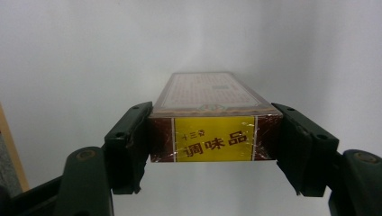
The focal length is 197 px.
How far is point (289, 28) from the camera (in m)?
0.182
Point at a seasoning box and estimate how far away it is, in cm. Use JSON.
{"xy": [212, 119], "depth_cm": 7.6}
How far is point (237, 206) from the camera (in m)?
0.245
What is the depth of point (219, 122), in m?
0.076
